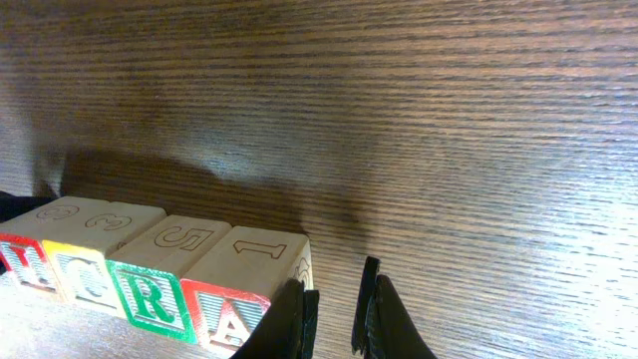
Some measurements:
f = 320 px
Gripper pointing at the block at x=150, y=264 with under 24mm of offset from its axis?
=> No.
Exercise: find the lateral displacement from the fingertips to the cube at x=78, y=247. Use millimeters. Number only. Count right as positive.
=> -79
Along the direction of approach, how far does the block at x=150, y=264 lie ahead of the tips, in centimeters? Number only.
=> 0.8
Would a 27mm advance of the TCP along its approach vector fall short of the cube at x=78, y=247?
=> No.
